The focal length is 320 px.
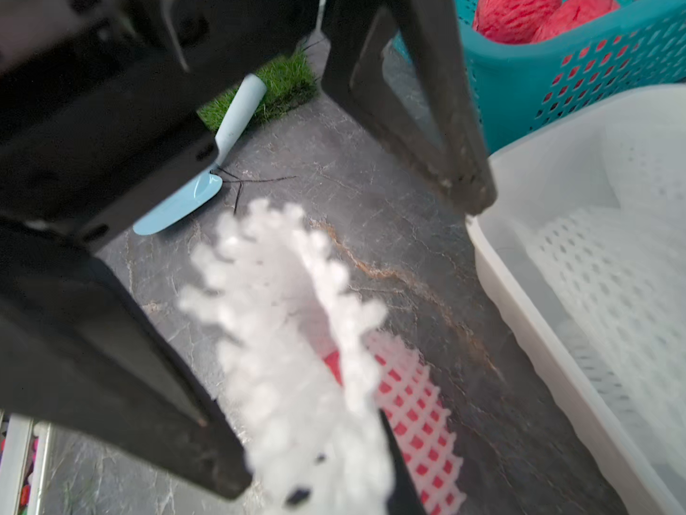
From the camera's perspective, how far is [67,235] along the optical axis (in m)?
0.082

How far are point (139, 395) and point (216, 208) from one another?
0.283 meters

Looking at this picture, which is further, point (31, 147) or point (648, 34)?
point (648, 34)

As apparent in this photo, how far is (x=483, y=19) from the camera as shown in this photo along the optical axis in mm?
274

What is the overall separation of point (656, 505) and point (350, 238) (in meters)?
0.204

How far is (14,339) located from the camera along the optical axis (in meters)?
0.053

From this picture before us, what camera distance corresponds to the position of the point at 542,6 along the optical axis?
0.253 m

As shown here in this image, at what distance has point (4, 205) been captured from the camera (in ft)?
0.230

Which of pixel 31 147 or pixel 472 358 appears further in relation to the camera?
pixel 472 358

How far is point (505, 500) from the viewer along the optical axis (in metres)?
0.159

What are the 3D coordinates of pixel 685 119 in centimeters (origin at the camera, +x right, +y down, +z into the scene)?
(19.4, -7.2, 17.4)

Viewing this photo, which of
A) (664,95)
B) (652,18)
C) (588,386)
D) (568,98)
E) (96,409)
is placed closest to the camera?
(96,409)

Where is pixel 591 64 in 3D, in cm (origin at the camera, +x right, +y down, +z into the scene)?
(14.9, -10.8, 18.5)

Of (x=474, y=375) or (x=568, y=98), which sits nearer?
(x=474, y=375)

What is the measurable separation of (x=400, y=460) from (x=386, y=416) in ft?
0.065

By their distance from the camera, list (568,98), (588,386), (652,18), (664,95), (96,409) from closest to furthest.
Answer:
(96,409) < (588,386) < (652,18) < (664,95) < (568,98)

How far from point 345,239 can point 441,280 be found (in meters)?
0.082

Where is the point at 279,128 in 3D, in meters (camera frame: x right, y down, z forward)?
(-0.071, -0.136, 0.360)

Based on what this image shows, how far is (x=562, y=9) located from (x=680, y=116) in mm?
106

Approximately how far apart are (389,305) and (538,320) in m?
0.104

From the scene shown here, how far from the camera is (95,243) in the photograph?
9.1 cm

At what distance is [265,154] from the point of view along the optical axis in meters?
0.344

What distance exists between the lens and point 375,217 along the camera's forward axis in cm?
26.5
